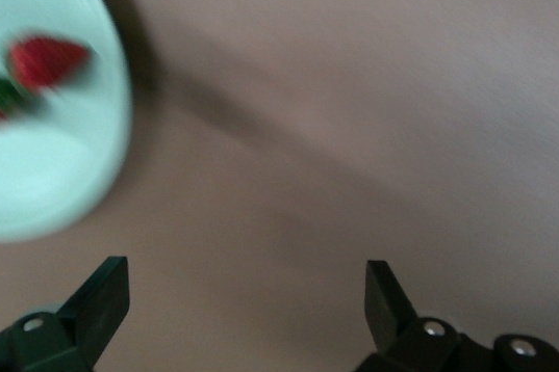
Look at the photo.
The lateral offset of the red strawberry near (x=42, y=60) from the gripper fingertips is 10.2 centimetres left.
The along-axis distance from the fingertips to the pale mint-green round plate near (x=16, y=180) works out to 8.4 centimetres.
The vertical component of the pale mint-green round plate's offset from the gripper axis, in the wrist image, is 2.4 centimetres up.
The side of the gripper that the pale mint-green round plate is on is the left.
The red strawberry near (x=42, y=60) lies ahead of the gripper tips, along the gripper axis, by 3.8 centimetres.
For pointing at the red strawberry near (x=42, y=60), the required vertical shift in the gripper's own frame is up.
